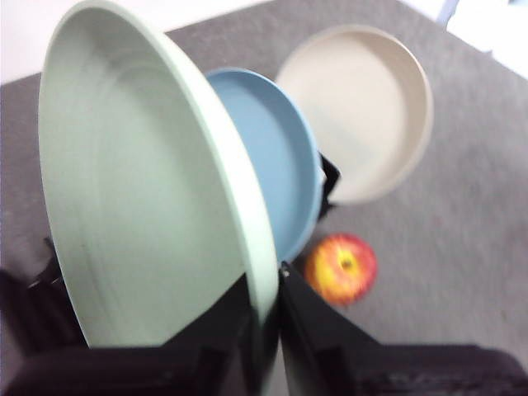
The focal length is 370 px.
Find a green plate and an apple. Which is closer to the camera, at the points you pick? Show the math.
Green plate: at (158, 216), depth: about 18.7 cm
Apple: at (341, 266), depth: about 37.2 cm
Compare the depths: 18.7 < 37.2
Closer to the camera: green plate
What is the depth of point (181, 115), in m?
0.155
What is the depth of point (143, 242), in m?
0.202
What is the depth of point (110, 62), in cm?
17.1
